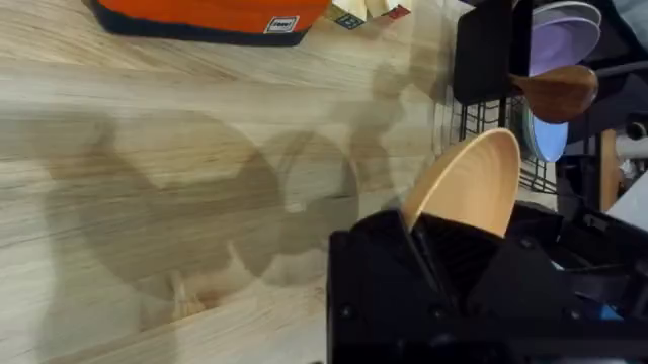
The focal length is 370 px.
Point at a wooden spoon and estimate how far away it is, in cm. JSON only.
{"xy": [561, 90], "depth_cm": 42.0}
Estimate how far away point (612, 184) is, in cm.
167.0
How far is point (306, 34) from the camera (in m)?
0.44
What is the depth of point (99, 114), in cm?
30.6
